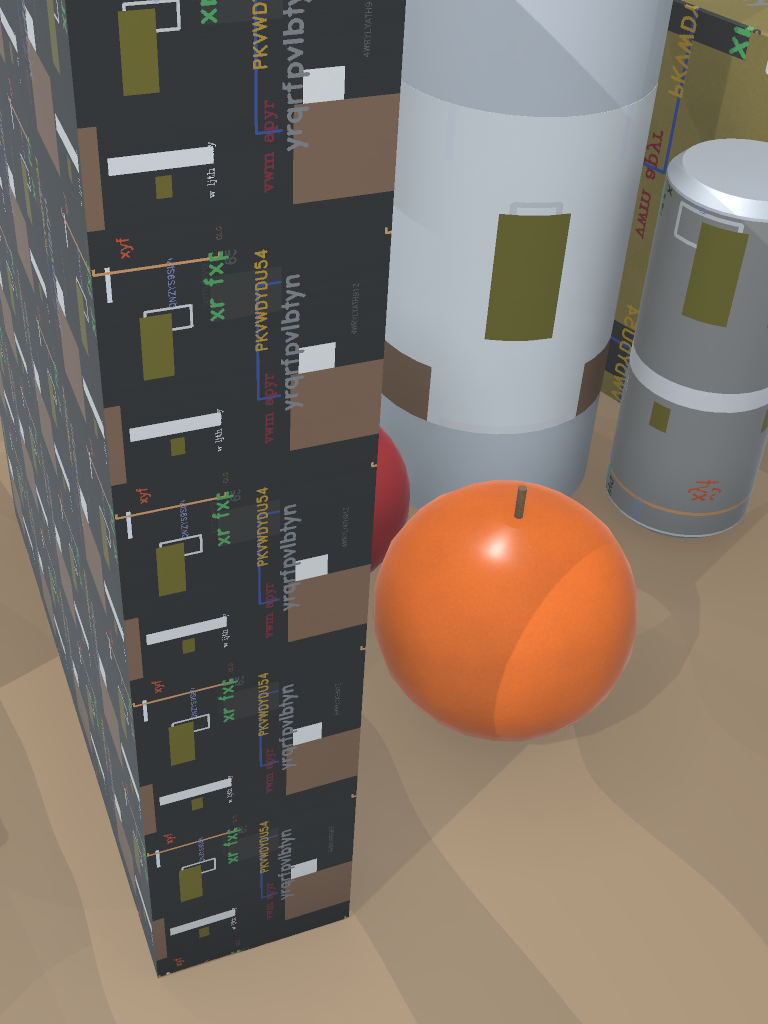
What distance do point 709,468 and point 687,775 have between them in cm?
11.4

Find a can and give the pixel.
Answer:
(699,349)

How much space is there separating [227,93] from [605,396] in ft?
1.23

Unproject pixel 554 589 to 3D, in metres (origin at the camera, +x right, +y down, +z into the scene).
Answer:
(0.047, 0.021, 0.371)

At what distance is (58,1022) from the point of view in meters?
0.34

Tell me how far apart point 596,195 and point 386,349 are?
0.305 ft

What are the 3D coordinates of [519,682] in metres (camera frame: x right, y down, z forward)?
(0.037, 0.047, 0.373)

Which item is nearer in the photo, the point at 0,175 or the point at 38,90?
the point at 38,90

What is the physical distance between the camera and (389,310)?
1.520 feet

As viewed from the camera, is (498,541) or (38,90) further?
(498,541)

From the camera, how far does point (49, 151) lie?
23.3 centimetres

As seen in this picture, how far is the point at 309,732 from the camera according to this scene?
1.015 feet

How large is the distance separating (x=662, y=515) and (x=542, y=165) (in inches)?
5.55

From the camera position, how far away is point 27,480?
40.9 centimetres

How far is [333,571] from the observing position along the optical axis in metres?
0.28

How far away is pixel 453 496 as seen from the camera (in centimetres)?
39.9

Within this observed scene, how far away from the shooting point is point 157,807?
1.001ft

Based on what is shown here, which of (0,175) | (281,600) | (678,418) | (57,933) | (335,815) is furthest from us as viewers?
(678,418)
